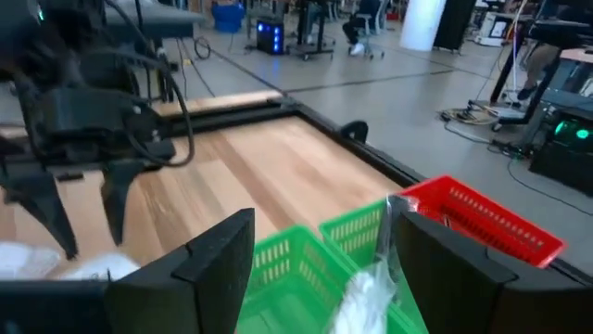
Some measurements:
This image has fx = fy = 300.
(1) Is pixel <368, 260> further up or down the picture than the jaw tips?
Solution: down
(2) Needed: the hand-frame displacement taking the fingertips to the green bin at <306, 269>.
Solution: left: 0.2 centimetres, then down: 15.3 centimetres, then forward: 16.1 centimetres
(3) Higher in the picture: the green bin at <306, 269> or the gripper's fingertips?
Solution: the gripper's fingertips
